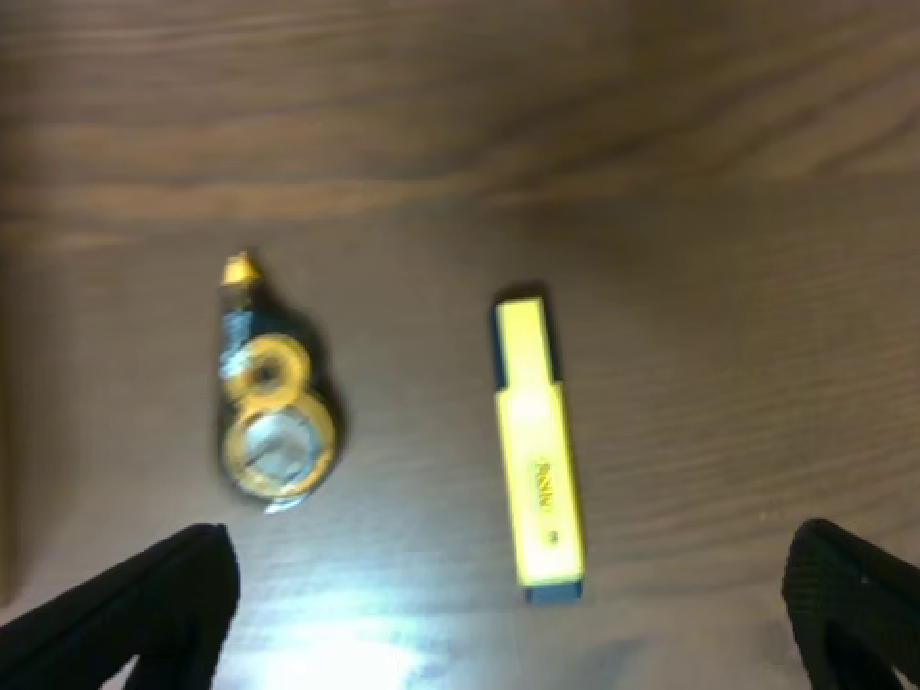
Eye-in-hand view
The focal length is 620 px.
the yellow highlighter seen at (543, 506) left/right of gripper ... right
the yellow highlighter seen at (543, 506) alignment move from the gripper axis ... right: 1 centimeter and down: 9 centimeters
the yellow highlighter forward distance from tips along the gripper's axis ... 12 centimeters
